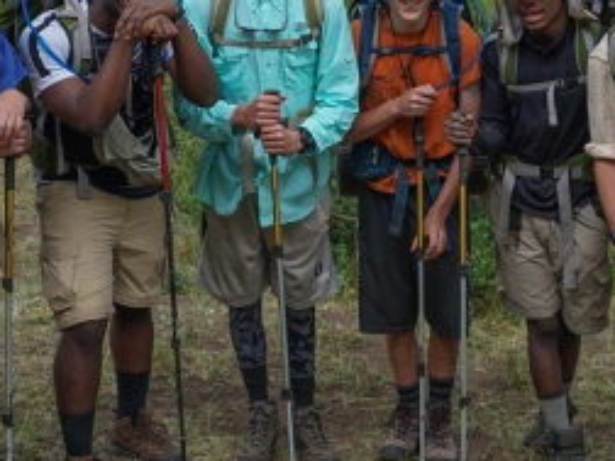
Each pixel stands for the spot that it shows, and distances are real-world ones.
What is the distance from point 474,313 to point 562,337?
2.70 m

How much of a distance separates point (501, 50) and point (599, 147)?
70 centimetres

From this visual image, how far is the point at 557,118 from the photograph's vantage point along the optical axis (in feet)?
19.5

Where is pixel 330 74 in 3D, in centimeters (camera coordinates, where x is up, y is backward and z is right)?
(68, -611, 11)

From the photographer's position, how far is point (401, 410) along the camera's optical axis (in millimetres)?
6693

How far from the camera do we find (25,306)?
9050 millimetres

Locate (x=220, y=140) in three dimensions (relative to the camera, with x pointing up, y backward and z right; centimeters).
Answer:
(40, -623, -37)

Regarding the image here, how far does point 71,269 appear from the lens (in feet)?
19.8

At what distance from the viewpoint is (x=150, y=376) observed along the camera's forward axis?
7.37 metres

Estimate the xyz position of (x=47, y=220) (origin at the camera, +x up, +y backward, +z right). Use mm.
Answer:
(37, -6142, -1080)

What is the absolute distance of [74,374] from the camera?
602 centimetres

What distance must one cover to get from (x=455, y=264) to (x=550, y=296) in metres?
0.55

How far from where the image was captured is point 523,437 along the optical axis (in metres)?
6.99

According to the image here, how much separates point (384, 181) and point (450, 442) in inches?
52.0

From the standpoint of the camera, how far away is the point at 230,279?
21.4 ft

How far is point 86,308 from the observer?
601cm

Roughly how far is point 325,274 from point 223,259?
0.47 metres

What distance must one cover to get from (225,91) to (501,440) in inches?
90.6
